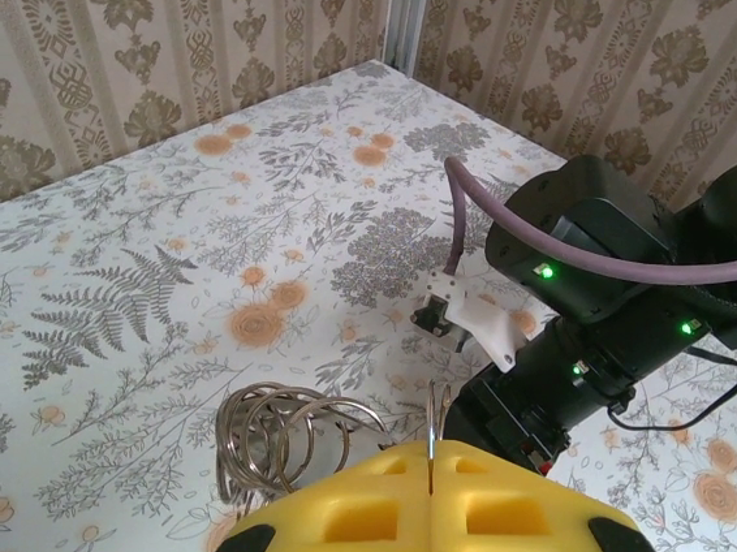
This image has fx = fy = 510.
The left/right gap between the gripper fingers and the floral table cover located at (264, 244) measures 15.6 centimetres left.
Ignoring sideways offset, the floral table cover is ahead of the fingertips along the gripper's axis by 39.2 centimetres.
